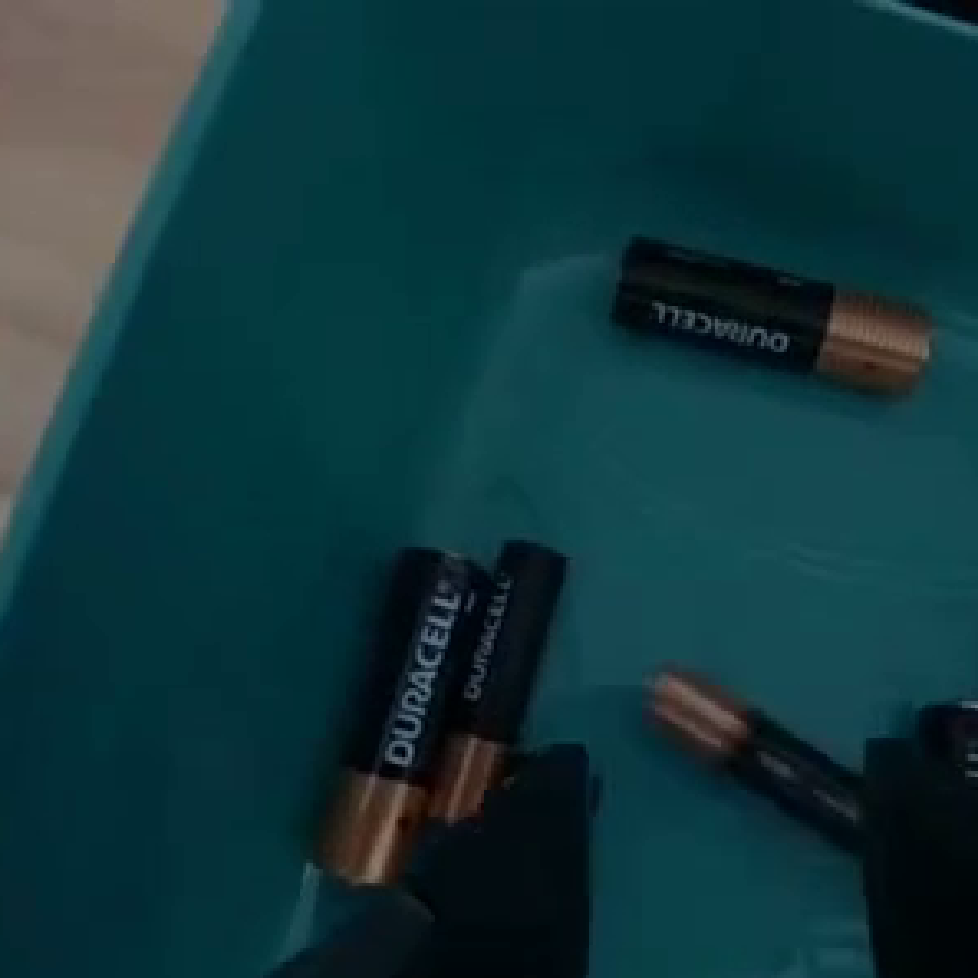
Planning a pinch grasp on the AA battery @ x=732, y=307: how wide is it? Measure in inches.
0.5
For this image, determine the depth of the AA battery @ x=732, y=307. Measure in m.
0.163
